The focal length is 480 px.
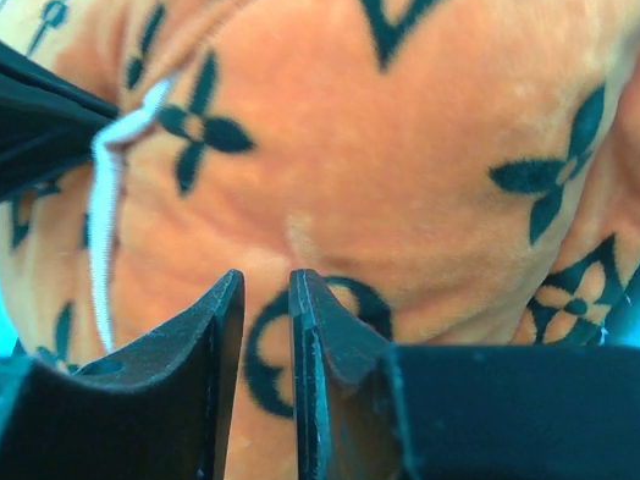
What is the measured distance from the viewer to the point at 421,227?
175 millimetres

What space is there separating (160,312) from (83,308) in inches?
1.89

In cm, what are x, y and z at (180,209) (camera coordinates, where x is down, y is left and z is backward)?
(-1.3, 5.8, -19.4)

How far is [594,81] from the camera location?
0.162 meters

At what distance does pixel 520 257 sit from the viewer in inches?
7.13

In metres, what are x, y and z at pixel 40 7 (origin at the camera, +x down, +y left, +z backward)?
(-0.147, 0.177, -0.288)

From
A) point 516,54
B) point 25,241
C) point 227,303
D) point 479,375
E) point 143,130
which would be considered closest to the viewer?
point 479,375

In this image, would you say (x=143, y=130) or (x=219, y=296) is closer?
(x=219, y=296)

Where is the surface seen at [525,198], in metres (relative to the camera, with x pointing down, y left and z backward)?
(-0.015, -0.073, -0.174)

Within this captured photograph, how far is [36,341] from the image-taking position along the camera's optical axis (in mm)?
235

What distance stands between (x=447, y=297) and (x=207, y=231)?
0.317ft

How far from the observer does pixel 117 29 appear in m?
0.231

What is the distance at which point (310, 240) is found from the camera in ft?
0.593

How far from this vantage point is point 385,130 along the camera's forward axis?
0.169m

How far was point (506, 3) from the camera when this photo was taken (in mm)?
162

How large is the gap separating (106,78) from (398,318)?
0.185m

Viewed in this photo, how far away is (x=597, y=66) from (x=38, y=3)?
32.0cm

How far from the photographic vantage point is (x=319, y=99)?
174mm

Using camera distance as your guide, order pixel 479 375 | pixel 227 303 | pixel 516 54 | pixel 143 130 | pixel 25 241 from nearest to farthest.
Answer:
pixel 479 375, pixel 227 303, pixel 516 54, pixel 143 130, pixel 25 241

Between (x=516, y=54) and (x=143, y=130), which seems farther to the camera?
(x=143, y=130)

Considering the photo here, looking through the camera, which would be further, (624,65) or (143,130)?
(143,130)

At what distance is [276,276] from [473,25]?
0.112m
